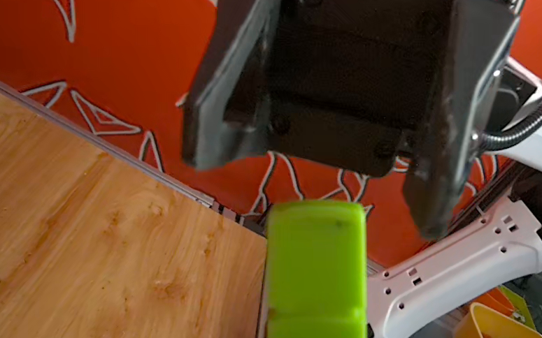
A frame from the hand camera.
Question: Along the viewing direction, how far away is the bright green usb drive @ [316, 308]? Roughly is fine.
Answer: 0.09 m.

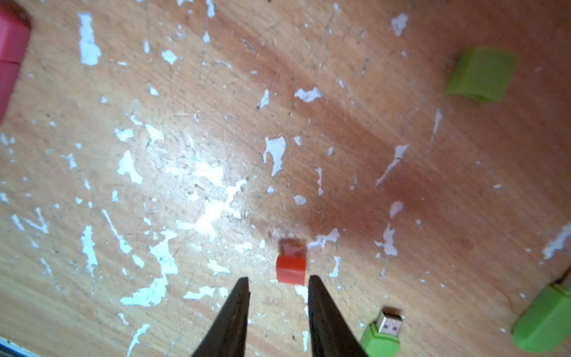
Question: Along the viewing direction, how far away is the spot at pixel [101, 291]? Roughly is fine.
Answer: 0.14 m.

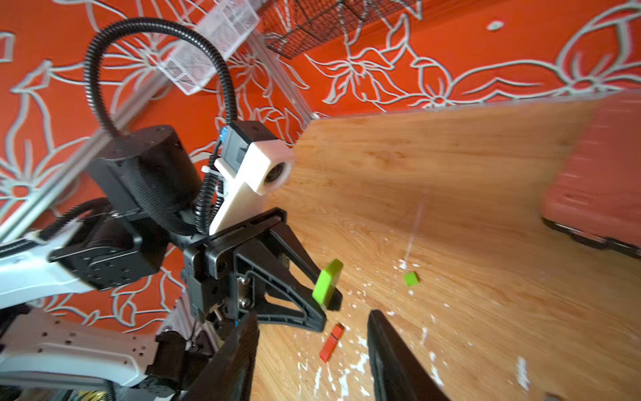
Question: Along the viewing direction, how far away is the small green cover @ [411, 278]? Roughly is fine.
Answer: 0.36 m.

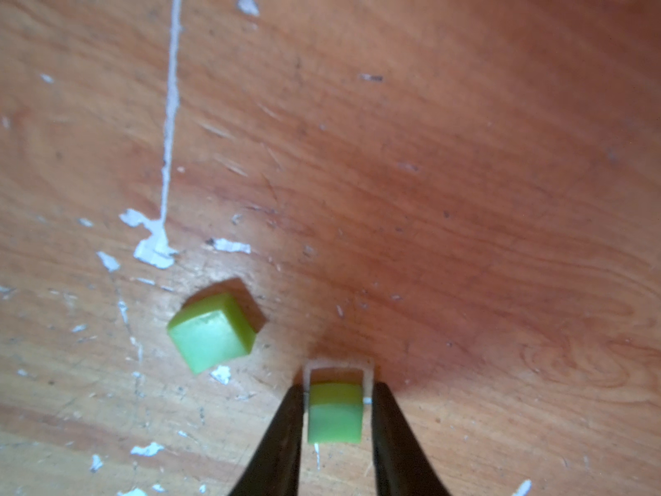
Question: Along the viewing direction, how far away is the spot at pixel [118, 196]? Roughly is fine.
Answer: 0.08 m.

